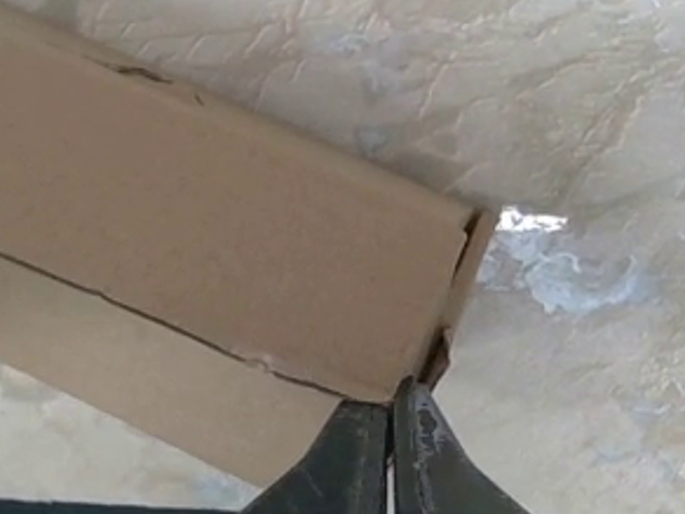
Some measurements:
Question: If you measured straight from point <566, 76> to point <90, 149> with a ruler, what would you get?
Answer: about 13 cm

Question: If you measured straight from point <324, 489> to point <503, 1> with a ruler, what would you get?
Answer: about 18 cm

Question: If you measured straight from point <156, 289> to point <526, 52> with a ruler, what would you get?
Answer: about 13 cm

